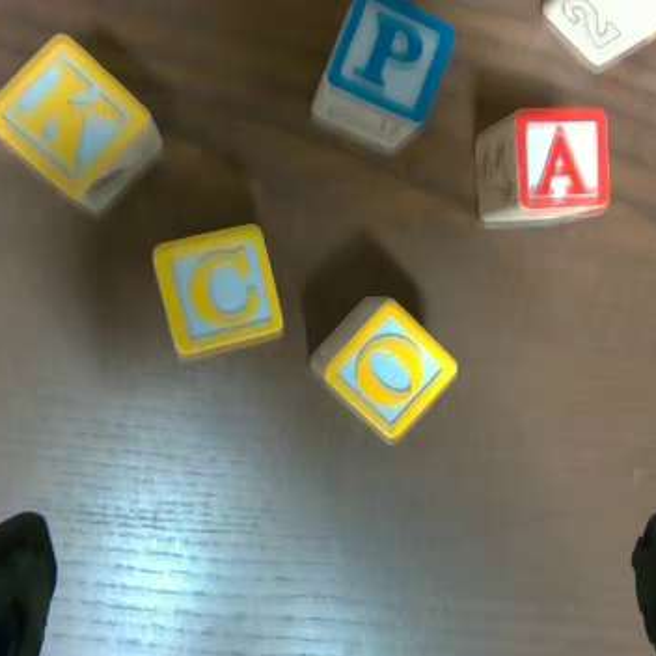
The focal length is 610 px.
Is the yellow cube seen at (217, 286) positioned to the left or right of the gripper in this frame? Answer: left
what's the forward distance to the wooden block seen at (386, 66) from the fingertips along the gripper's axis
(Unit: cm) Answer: 11.1 centimeters
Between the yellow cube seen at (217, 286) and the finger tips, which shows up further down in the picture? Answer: the finger tips
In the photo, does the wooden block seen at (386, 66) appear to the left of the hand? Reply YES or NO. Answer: NO
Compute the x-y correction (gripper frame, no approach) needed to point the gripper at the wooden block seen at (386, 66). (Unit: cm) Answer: right: 1.3 centimeters / up: 6.6 centimeters
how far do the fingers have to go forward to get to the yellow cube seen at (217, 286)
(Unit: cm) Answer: 8.0 centimeters
